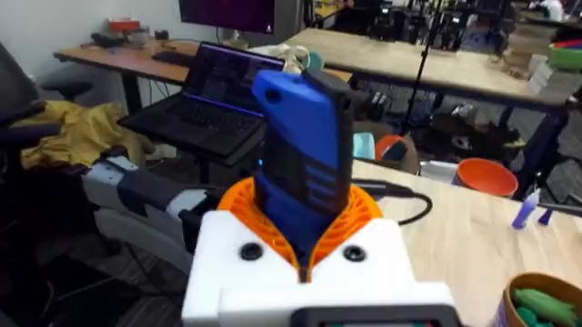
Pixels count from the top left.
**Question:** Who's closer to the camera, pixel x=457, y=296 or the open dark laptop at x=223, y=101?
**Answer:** Pixel x=457, y=296.

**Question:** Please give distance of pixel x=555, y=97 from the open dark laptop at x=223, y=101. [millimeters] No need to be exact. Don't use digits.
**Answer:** One thousand seven hundred sixty-five millimetres.

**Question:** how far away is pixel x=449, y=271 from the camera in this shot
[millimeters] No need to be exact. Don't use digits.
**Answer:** Six hundred twenty-six millimetres.

